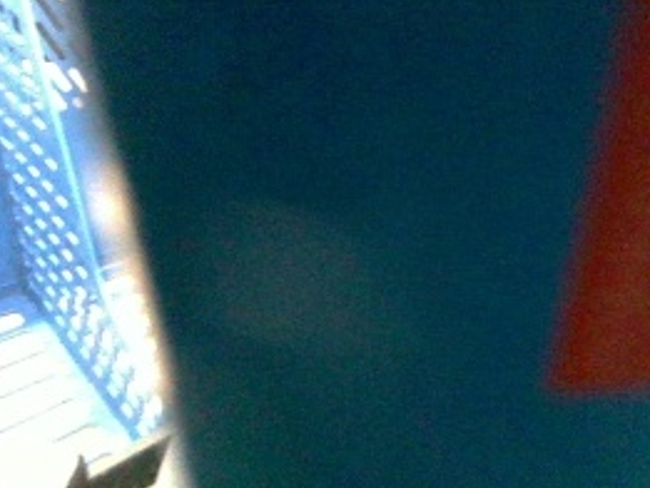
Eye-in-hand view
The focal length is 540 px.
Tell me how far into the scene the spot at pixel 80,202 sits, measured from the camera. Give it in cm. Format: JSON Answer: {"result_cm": 27.6}
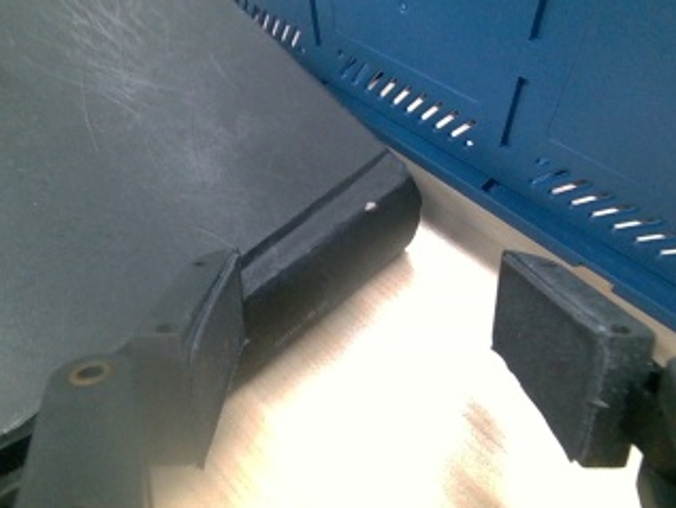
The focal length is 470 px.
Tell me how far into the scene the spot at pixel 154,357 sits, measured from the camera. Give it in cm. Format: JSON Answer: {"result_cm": 6.6}
